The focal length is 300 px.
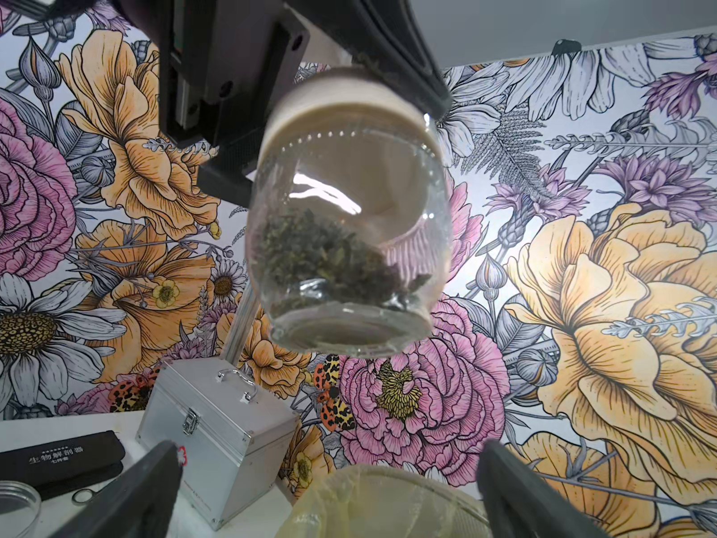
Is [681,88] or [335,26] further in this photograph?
[681,88]

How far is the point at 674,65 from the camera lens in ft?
1.630

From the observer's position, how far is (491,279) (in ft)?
1.780

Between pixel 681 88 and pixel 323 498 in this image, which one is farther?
pixel 681 88

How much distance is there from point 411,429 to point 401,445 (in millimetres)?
34

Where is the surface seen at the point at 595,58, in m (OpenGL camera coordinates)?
(0.386, 0.323, -0.554)

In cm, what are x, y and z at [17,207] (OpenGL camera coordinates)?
(-55.5, 9.4, -43.9)

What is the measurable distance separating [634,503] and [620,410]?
0.325ft

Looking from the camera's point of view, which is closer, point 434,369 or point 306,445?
point 434,369

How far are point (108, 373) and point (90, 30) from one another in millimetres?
595

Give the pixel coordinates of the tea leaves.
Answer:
(325,256)

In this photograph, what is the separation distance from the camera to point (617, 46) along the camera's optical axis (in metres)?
0.543

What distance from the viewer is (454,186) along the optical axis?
624mm

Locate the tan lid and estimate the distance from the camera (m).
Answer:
(344, 111), 0.093 m

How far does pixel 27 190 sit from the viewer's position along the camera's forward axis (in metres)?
0.443

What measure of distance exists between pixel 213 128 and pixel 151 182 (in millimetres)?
550

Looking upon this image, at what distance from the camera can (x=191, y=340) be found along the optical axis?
72.0 cm

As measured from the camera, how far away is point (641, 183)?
47.7 cm

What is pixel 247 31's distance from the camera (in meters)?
0.122
